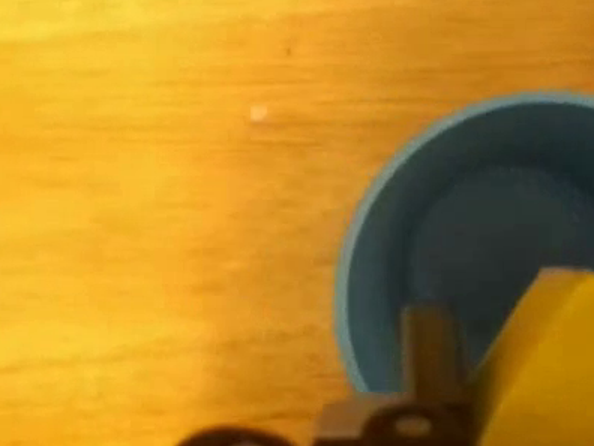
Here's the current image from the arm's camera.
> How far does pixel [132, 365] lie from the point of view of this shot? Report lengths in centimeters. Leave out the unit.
31.2
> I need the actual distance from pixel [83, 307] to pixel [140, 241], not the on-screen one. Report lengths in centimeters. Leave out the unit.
2.5
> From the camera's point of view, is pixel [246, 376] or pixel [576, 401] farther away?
pixel [246, 376]
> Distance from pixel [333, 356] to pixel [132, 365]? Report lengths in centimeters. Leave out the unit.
5.7
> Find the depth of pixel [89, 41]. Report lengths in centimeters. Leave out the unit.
31.3
